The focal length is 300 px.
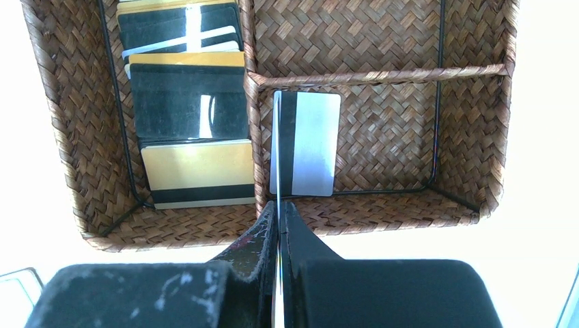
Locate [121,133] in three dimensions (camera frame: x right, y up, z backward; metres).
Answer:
(-0.129, 0.025, -0.224)

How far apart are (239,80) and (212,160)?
65 mm

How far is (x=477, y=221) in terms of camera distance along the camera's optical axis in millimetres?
186

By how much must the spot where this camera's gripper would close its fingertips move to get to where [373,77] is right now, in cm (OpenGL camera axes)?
(5.0, 6.9, -1.4)

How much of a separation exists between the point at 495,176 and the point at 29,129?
0.344 metres

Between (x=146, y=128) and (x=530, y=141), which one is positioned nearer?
(x=146, y=128)

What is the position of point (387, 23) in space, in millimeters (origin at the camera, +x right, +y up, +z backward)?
(78, 113, -233)

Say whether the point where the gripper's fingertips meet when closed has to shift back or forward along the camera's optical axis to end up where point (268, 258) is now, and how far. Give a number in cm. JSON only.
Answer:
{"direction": "back", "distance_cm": 6.8}

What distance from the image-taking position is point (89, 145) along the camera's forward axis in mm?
182

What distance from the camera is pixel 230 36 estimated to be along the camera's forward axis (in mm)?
215

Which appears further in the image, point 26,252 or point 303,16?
point 26,252

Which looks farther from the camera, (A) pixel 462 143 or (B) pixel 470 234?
(B) pixel 470 234

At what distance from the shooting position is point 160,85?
0.712 ft

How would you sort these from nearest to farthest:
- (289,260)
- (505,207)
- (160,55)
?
(289,260) < (160,55) < (505,207)

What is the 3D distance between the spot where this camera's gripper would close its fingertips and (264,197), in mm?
35

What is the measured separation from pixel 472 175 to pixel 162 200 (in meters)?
0.232

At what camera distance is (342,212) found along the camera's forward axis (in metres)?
0.221

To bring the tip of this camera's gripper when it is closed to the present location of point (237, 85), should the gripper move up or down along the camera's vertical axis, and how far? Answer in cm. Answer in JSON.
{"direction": "up", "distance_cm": 8.0}

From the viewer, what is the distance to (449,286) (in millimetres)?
32

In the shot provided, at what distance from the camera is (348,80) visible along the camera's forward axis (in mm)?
163

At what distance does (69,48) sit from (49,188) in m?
0.136

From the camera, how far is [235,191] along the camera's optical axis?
0.240 meters

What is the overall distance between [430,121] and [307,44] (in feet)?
0.402

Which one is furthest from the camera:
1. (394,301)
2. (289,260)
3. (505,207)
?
(505,207)

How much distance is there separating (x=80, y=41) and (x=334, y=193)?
21.2 centimetres

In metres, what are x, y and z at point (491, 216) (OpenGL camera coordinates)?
(0.129, -0.032, -0.187)

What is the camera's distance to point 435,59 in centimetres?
24.0
